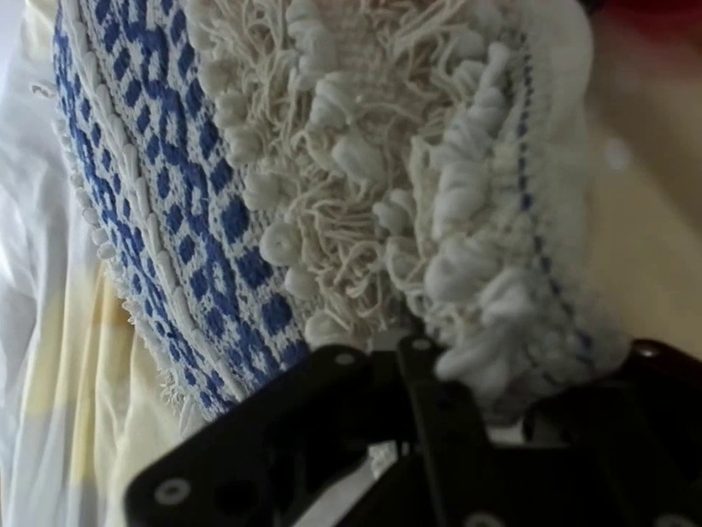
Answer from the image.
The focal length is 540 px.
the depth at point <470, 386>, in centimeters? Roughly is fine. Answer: ~11 centimeters
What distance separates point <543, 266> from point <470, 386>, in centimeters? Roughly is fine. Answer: ~3 centimeters
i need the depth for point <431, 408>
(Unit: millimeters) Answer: ~96 millimeters
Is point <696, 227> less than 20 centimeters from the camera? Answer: no
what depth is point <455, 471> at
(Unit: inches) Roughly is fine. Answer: ~3 inches
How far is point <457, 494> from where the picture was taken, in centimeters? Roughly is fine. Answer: ~7 centimeters
